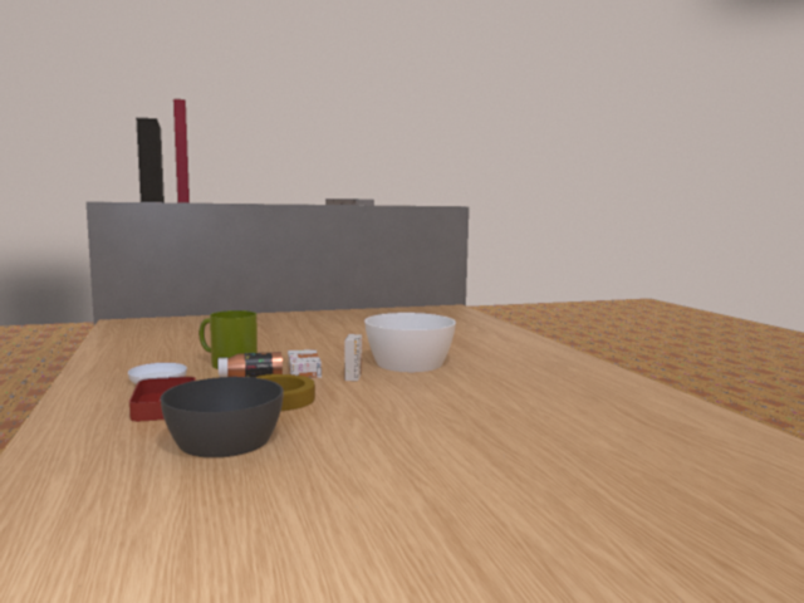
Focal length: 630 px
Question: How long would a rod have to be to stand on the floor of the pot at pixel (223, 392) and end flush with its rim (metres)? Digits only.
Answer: 0.052

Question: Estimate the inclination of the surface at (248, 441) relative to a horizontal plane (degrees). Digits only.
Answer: 67

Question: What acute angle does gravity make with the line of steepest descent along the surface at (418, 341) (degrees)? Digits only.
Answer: 11

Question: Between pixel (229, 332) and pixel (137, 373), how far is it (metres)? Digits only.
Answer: 0.157

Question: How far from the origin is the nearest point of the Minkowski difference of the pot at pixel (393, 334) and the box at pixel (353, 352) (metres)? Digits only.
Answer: 0.031

